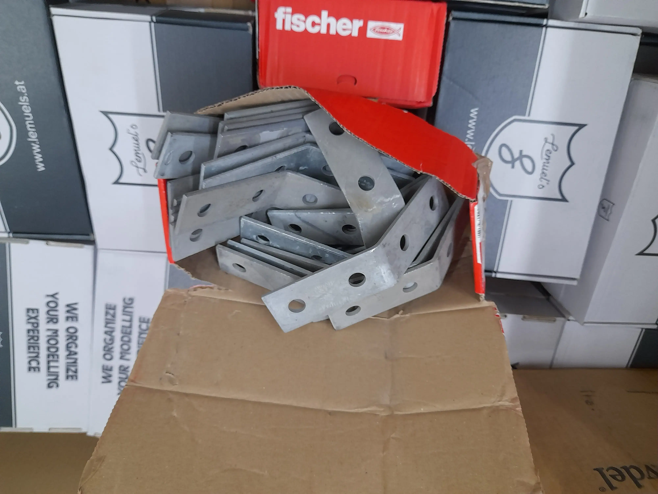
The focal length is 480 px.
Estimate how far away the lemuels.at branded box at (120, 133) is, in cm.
61.6
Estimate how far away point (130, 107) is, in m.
0.584
